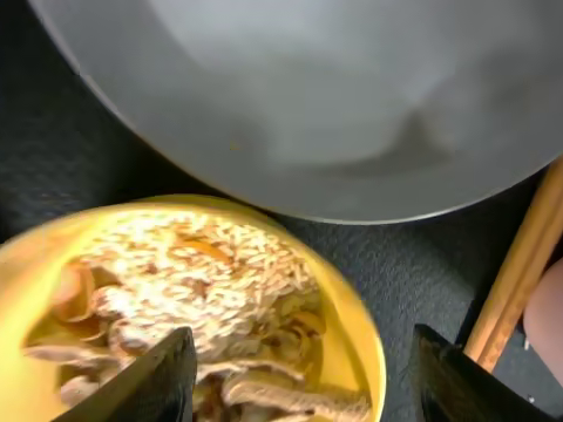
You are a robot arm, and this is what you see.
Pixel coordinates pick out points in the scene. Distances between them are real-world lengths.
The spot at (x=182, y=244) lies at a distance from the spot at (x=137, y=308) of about 3 cm.
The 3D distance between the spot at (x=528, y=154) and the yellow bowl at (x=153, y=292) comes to 14 cm.
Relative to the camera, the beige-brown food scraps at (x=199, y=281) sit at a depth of 14 cm.
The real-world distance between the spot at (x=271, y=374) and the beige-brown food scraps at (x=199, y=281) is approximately 4 cm.
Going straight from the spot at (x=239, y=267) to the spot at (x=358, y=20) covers 9 cm.
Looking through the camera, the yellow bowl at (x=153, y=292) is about 14 cm away.
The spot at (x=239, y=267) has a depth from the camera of 14 cm.
